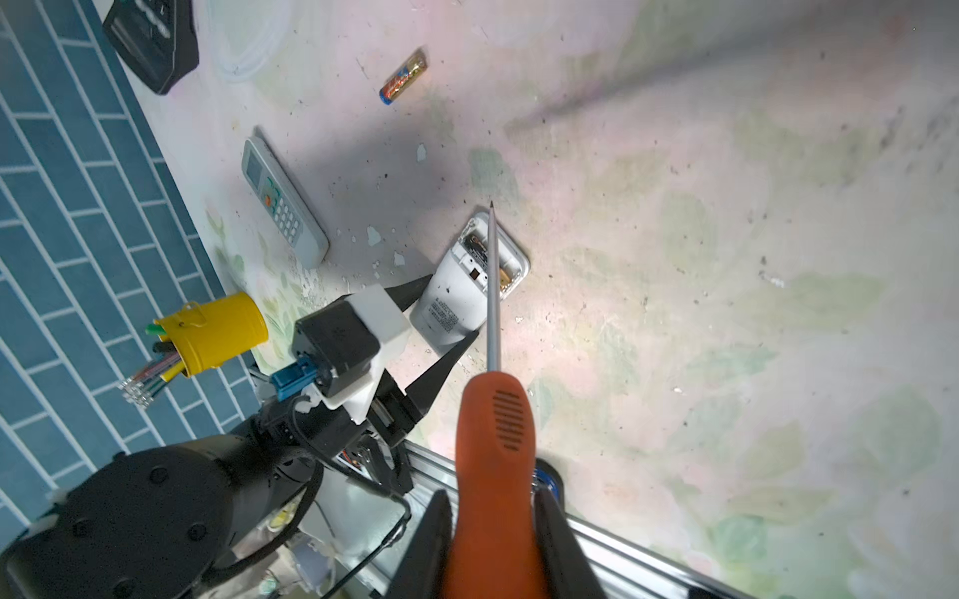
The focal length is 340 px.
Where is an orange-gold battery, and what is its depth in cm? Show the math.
Position in the image: (414, 65)
Edge pixels: (381, 99), (424, 56)
Apparent size = √((424 - 381)² + (99 - 56)²) = 61 px
Actual size ≈ 4.2 cm
Depth = focal length · actual size / apparent size = 340 · 4.2 / 61 = 23.4 cm
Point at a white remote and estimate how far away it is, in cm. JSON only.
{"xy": [267, 179], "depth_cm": 36.1}
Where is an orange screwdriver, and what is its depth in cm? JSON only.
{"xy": [494, 562], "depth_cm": 6.5}
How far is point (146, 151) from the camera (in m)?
0.57
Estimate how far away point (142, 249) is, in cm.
58.2
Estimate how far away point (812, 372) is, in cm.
16.9
